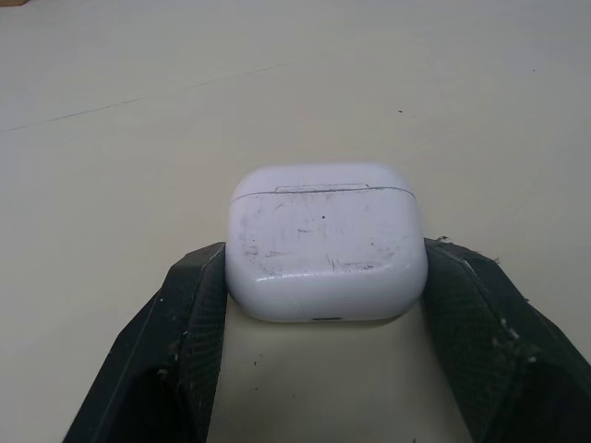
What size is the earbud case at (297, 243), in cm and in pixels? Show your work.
Real span ≈ 4.9 cm
Edge pixels: (226, 245), (423, 240)
Span in the image = sqrt((423 - 226)^2 + (245 - 240)^2) = 197 px
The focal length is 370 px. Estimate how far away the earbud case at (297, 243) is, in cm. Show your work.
Depth = focal length * real span / span in the image = 370 * 4.9 / 197 = 9.2 cm
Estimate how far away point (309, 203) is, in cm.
9.3
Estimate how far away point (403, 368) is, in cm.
8.9
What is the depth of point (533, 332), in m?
0.060
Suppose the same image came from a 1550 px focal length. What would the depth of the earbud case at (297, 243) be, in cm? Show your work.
Depth = focal length * real span / span in the image = 1550 * 4.9 / 197 = 38.6 cm
